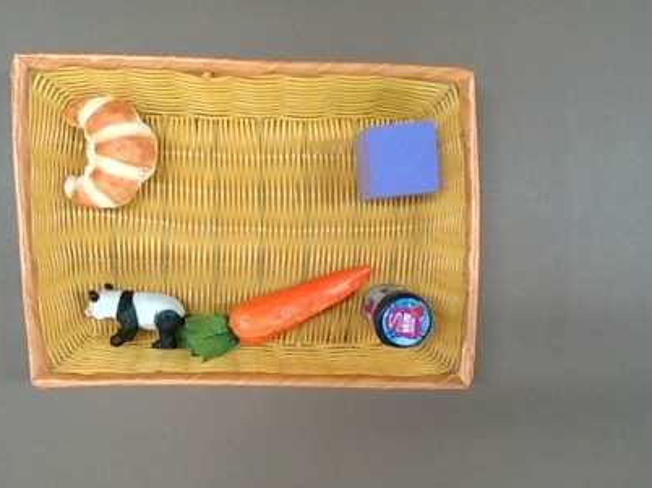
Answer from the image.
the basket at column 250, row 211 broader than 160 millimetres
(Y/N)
Y.
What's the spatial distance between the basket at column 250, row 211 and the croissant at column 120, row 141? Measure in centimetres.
The croissant at column 120, row 141 lies at a distance from the basket at column 250, row 211 of about 13.4 centimetres.
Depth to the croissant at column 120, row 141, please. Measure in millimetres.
The camera sees the croissant at column 120, row 141 at a depth of 543 millimetres.
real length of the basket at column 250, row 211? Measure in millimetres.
The overall length of the basket at column 250, row 211 works out to 397 millimetres.
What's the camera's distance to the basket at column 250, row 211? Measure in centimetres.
In this image, the depth of the basket at column 250, row 211 is roughly 60.4 centimetres.
